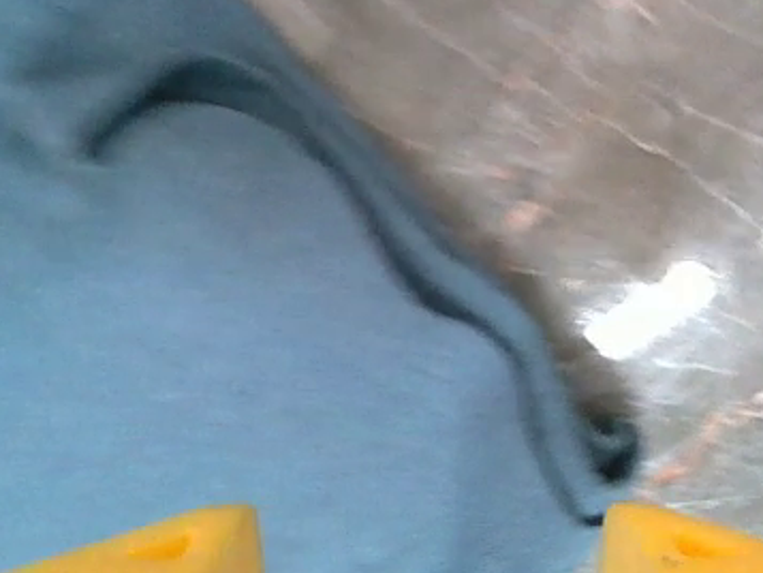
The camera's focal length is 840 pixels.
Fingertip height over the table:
4.3 cm
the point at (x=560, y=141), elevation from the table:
0.0 cm
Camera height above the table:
11.7 cm
